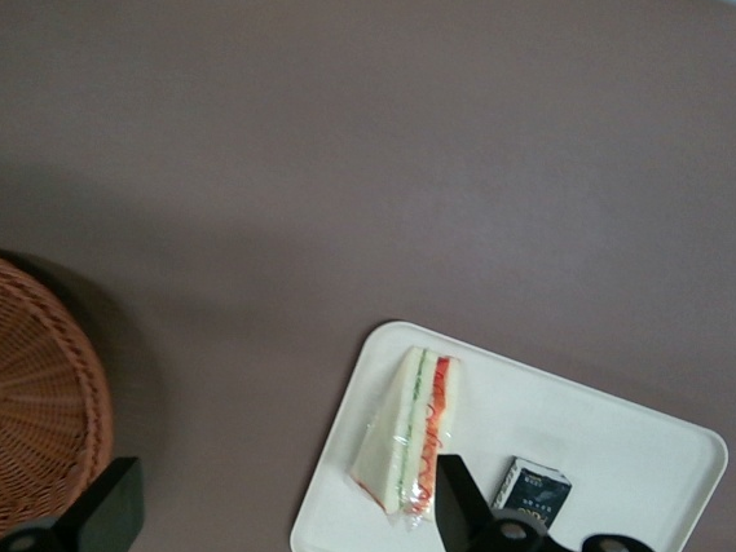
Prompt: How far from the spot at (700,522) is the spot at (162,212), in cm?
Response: About 60.3 cm

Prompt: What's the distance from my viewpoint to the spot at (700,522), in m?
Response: About 0.504 m

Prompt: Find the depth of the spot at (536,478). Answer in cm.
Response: About 46.1 cm

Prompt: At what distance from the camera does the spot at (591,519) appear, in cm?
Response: About 49.6 cm

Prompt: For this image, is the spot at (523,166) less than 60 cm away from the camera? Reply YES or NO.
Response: YES

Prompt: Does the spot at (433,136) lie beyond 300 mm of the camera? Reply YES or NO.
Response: YES

